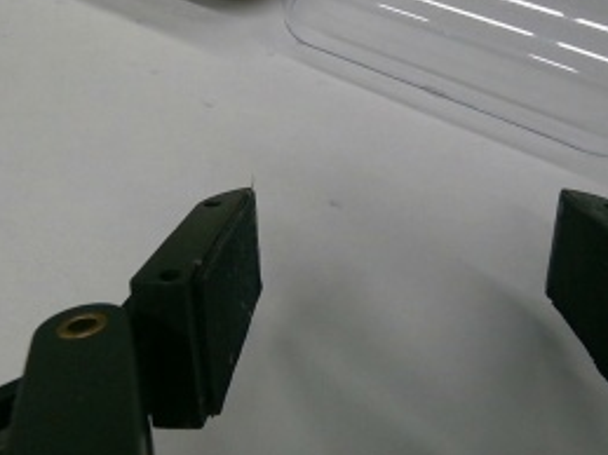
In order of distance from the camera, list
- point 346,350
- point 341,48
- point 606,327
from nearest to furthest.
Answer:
1. point 606,327
2. point 346,350
3. point 341,48

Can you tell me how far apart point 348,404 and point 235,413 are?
23mm

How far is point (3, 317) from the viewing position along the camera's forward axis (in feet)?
0.42

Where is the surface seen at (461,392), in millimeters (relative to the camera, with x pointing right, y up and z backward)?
(32, -34, -103)

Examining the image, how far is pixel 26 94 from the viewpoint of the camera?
6.70 inches

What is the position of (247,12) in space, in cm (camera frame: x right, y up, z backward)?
(-1.9, 7.5, -17.7)

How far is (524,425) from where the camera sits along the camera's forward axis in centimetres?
9.7

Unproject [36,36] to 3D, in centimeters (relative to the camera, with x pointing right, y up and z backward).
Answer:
(-9.3, 6.7, -18.6)

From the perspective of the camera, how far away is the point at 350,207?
13.0 cm

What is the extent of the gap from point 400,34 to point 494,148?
0.176 feet

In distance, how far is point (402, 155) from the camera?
135 mm

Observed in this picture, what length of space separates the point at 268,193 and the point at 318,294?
1.26 inches

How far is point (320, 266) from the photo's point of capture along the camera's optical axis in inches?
4.82

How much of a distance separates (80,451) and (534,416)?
0.08 metres

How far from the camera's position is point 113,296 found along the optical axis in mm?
127

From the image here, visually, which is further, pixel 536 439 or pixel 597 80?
pixel 597 80

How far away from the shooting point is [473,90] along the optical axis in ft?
0.47

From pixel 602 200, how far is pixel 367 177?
0.06 m

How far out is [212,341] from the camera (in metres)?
0.07

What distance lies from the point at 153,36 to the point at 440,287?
130 millimetres

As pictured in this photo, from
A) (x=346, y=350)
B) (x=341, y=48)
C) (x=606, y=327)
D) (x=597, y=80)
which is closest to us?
(x=606, y=327)

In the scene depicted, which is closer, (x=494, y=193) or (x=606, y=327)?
(x=606, y=327)
